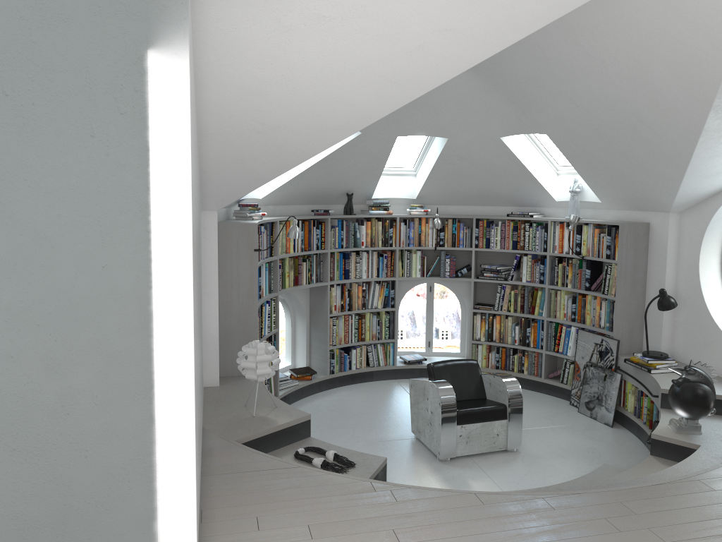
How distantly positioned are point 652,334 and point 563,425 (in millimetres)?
1305

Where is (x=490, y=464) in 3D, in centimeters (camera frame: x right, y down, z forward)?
(112, 184, 543)

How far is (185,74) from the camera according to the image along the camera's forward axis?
2.50 metres

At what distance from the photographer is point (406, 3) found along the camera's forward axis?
114 inches

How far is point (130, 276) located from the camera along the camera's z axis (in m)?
2.53

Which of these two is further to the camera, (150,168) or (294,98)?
(294,98)

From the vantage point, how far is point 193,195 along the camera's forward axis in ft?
9.25

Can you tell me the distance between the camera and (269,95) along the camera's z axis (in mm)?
3540

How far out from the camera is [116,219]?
250 cm

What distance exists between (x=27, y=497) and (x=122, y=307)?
0.86m

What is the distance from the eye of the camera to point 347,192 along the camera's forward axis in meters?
7.43

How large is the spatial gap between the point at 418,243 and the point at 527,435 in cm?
267

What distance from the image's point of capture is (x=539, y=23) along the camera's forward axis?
10.2 feet

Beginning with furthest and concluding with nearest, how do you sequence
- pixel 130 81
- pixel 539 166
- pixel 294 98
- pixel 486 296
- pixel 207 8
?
pixel 486 296, pixel 539 166, pixel 294 98, pixel 207 8, pixel 130 81

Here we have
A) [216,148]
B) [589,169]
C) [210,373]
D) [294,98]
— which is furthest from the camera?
[589,169]

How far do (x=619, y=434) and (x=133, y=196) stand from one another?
17.7ft

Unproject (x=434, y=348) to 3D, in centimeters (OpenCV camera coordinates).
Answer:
(401, 522, 3399)

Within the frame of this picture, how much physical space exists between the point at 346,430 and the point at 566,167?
3.81 metres

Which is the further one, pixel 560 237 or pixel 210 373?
pixel 560 237

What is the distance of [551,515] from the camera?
127 inches

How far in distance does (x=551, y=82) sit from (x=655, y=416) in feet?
10.3

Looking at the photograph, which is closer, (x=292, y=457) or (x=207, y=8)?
(x=207, y=8)

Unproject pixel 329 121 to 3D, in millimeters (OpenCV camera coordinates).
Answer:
(-195, -809, 3879)
